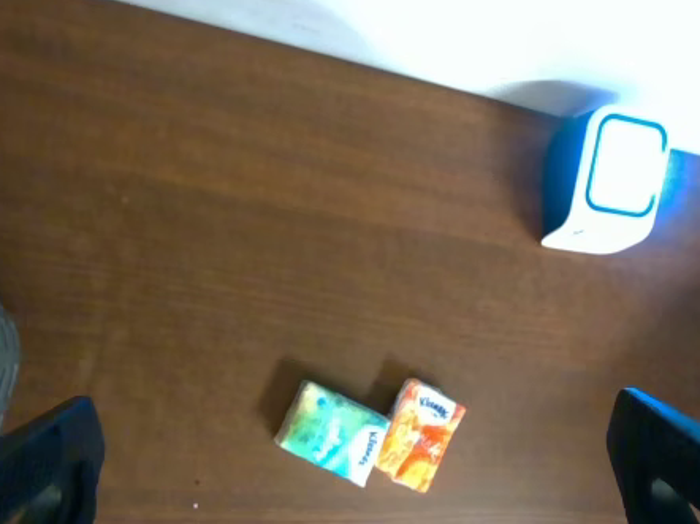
depth of the orange tissue pack
A) 416 mm
B) 856 mm
A
Before I do anything, I need to know how wide the orange tissue pack is.
A) 49 mm
B) 107 mm
C) 22 mm
D) 236 mm
A
Need the orange tissue pack's length.
A) 78 mm
B) 53 mm
A
